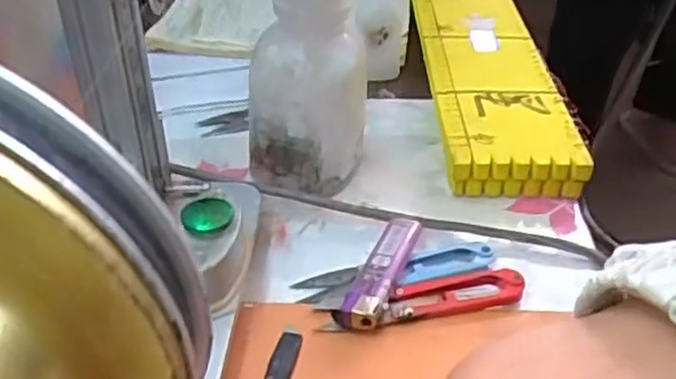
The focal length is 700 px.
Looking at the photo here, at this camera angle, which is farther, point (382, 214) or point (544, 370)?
point (382, 214)

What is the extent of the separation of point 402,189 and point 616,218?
1.47 metres

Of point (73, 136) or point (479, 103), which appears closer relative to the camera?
point (73, 136)

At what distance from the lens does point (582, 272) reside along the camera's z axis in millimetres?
355

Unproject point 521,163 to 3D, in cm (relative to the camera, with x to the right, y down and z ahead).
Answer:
(10.4, -1.5, 40.0)

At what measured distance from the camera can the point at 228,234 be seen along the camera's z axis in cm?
30.9

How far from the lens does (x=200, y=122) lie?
18.49 inches

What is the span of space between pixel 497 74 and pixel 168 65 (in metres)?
0.24

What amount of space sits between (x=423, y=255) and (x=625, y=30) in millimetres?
1331

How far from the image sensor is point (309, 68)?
36.0cm

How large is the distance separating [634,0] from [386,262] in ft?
4.30

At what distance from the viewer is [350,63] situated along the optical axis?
0.38m

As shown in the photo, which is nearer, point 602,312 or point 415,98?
point 602,312

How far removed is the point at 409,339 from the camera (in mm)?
318

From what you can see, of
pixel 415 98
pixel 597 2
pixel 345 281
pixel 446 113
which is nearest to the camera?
pixel 345 281

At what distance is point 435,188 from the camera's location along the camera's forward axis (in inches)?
16.46

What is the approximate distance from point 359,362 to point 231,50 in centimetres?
31.7

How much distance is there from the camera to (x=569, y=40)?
159.8 cm

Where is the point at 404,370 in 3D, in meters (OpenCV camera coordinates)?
(0.028, 0.077, 0.300)

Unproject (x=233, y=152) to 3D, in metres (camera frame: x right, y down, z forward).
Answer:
(-0.067, -0.023, 0.449)

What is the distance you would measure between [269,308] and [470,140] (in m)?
0.16

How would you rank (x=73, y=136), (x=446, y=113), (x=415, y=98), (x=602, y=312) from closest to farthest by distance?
(x=73, y=136)
(x=602, y=312)
(x=446, y=113)
(x=415, y=98)

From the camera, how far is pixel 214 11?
23.53 inches
